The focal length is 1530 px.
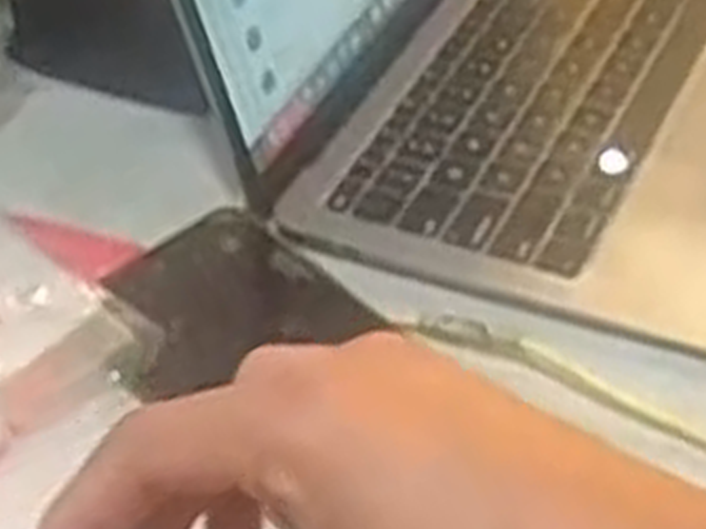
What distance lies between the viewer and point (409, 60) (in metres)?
0.657

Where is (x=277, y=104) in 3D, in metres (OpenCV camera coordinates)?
(-0.028, -0.060, 0.587)

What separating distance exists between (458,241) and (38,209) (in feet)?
0.528

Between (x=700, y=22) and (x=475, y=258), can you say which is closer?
(x=475, y=258)

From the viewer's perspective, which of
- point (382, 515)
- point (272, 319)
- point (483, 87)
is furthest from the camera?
point (483, 87)

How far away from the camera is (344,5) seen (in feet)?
2.044

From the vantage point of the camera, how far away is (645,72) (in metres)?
0.629

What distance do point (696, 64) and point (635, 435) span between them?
191 millimetres

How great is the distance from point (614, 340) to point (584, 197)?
0.073 meters

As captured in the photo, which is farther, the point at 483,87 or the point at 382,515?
the point at 483,87

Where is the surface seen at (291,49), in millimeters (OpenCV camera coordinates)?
(-22, -81, 594)

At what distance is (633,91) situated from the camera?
62.3 centimetres

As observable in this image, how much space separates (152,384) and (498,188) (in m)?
0.153

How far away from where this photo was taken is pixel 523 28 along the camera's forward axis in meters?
0.665

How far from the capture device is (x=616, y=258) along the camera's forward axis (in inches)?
21.97

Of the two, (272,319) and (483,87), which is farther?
(483,87)

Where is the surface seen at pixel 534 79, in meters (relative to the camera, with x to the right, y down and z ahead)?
(0.076, -0.077, 0.637)

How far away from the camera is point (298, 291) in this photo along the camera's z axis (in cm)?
55.0

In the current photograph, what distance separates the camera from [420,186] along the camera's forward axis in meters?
0.592

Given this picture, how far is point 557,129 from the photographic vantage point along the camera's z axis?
2.017 ft

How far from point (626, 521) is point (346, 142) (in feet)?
1.168

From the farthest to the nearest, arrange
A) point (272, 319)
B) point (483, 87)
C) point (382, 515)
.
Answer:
1. point (483, 87)
2. point (272, 319)
3. point (382, 515)

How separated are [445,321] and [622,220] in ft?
0.278
